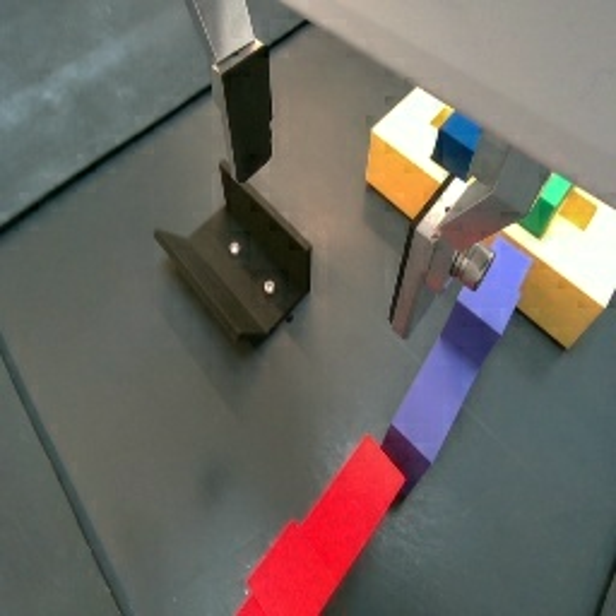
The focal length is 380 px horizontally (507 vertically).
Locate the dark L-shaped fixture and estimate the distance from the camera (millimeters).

(241, 263), 366 millimeters

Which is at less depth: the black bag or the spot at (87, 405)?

I'd need a view that shows the black bag, and this one doesn't.

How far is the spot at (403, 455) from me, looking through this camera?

It's roughly 246 millimeters from the lens.

